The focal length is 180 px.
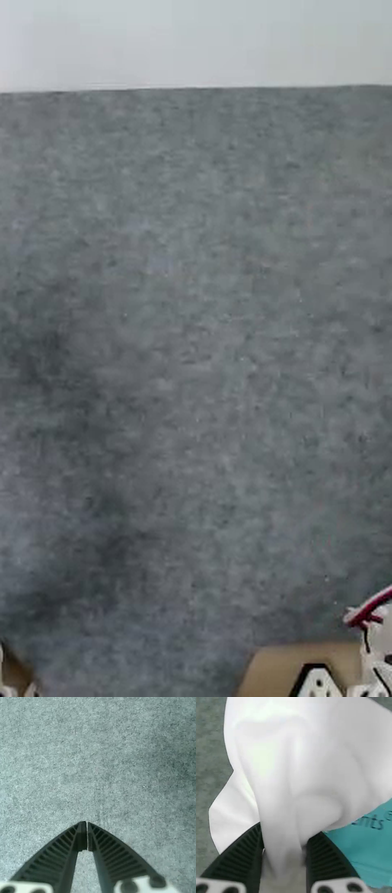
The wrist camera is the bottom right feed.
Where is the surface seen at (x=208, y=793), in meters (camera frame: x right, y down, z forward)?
(-0.124, -0.001, 0.272)

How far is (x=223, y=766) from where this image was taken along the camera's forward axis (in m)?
0.274

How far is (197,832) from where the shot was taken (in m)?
0.269

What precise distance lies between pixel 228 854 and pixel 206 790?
20.7 cm

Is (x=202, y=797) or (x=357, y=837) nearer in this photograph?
(x=357, y=837)

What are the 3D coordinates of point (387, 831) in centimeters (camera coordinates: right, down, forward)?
(11.1, 4.3, 21.8)

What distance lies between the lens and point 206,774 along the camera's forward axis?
0.893 feet

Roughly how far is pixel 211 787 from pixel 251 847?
20.1 cm

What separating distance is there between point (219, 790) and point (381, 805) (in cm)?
22.3

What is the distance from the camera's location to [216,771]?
0.896ft

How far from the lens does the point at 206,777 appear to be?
27.2 cm

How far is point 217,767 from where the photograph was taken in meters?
0.273

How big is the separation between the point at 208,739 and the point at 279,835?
0.220 metres

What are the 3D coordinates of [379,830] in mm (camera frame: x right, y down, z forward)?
(102, 42, 220)

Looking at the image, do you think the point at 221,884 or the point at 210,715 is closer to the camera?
the point at 221,884

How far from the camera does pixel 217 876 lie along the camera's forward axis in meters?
0.078

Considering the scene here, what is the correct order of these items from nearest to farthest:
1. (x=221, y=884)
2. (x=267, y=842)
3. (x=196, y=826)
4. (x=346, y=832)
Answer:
1. (x=221, y=884)
2. (x=267, y=842)
3. (x=346, y=832)
4. (x=196, y=826)

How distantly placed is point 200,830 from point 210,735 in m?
0.139

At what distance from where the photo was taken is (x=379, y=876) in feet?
0.700

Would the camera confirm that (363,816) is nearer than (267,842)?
No

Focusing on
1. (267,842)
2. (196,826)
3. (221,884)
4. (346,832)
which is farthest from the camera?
(196,826)

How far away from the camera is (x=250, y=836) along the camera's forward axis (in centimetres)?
10.9
